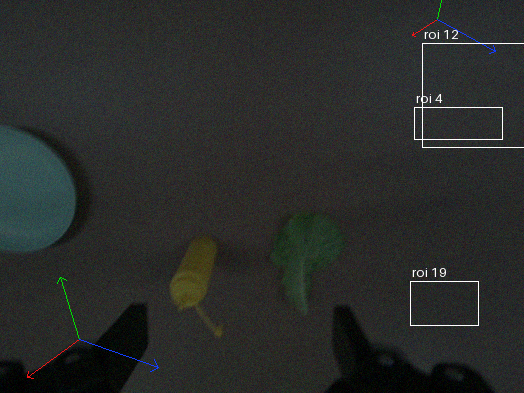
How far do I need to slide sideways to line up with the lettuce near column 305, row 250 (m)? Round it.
0.08 m right
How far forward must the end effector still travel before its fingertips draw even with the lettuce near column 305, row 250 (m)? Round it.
0.35 m
